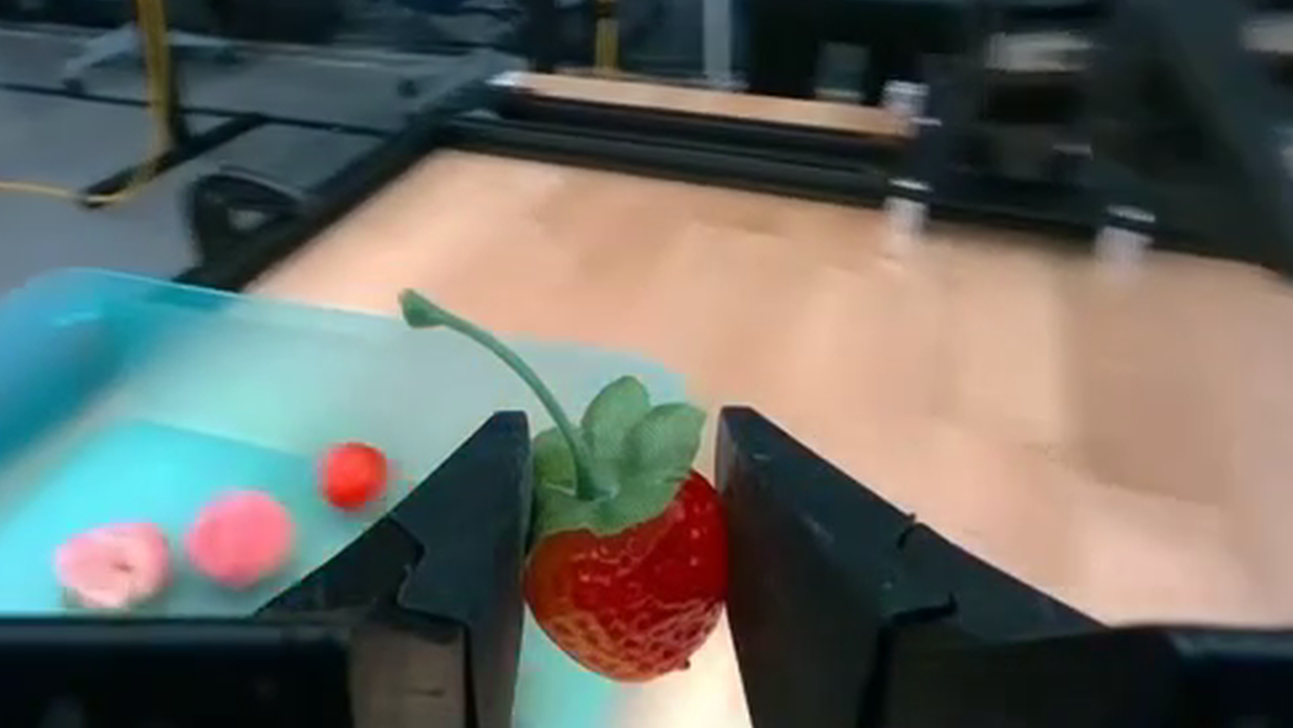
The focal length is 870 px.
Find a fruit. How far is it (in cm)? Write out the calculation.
Location: (355, 462)
Endpoints: (321, 477), (387, 477)
Apparent size = 387 - 321 = 66 px
Physical size ≈ 2.4 cm
Depth = focal length × physical size / apparent size = 870 × 2.4 / 66 = 31.6 cm
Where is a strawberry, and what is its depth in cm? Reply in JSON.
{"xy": [627, 524], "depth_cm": 9.2}
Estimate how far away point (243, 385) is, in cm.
34.8
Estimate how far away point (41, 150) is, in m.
3.152
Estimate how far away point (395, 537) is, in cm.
7.2
